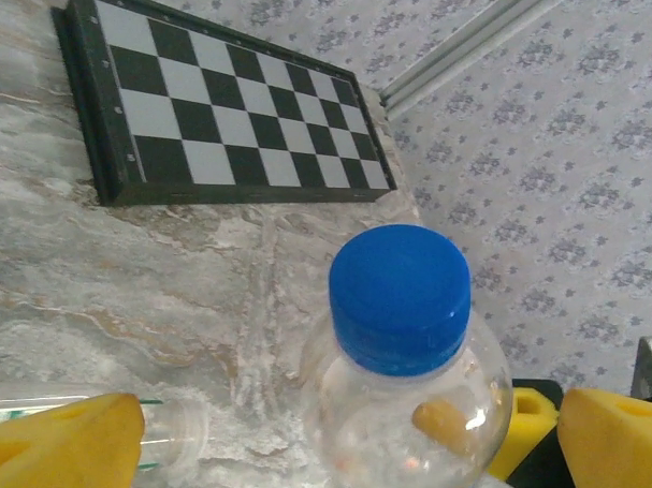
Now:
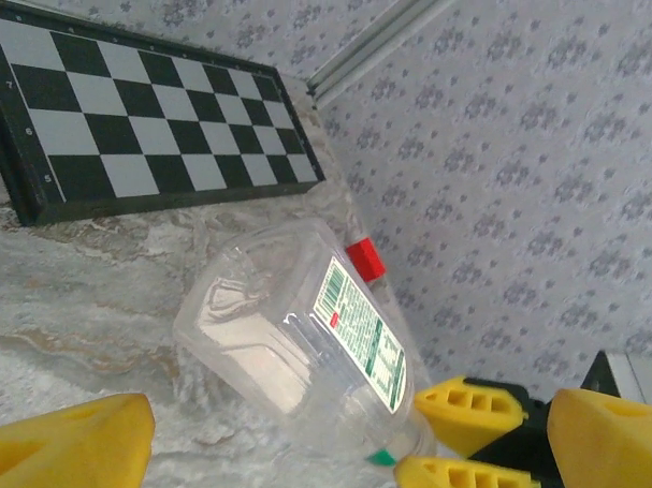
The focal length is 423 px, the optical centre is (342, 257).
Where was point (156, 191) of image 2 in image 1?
[232, 181]
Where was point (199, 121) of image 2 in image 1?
[278, 117]
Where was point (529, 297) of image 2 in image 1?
[609, 333]
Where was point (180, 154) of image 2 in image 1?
[258, 148]
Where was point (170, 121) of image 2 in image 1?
[250, 114]
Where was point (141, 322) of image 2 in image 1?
[204, 316]
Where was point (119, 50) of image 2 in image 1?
[209, 42]
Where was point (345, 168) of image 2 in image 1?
[412, 182]
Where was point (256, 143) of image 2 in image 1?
[331, 144]
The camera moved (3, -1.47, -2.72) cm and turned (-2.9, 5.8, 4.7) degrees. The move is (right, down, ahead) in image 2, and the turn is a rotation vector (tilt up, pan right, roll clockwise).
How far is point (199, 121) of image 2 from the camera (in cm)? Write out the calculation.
In image 1: (278, 117)
Lens distortion: small
Corrected for the turn = (278, 117) rotated by (2.9, -5.8, -4.7) degrees = (219, 97)
Disparity in y = 97 - 121 = -24 px
Pixels from centre = 97 - 257 = -160 px
Depth = (focal length × move down - pixels from centre × move ahead) / disparity = (423 × (-1.47) - (-160) × (-2.72)) / (-24) = (-621.81 - 435.2) / (-24) = -1057.01 / (-24) = 44.0 cm
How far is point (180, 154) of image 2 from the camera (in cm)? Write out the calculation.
In image 1: (258, 148)
Lens distortion: small
Corrected for the turn = (258, 148) rotated by (2.9, -5.8, -4.7) degrees = (201, 131)
Disparity in y = 131 - 154 = -23 px
Pixels from centre = 131 - 257 = -126 px
Depth = (focal length × move down - pixels from centre × move ahead) / disparity = (423 × (-1.47) - (-126) × (-2.72)) / (-23) = (-621.81 - 342.72) / (-23) = -964.53 / (-23) = 41.9 cm
